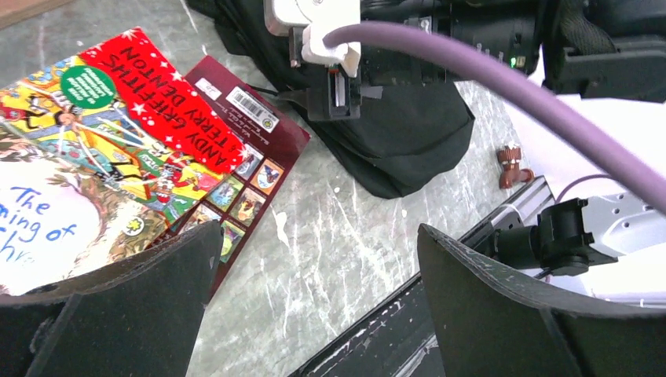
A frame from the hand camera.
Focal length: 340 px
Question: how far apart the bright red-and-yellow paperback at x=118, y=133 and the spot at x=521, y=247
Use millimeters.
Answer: My estimate is 503 millimetres.

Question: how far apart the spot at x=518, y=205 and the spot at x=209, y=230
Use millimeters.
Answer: My estimate is 627 millimetres.

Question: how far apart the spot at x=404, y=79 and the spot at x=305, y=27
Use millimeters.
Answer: My estimate is 96 millimetres.

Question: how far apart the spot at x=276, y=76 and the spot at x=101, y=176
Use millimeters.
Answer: My estimate is 201 millimetres.

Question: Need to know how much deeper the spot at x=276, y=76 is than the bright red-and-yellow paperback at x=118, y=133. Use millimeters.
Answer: The gap is 123 millimetres.

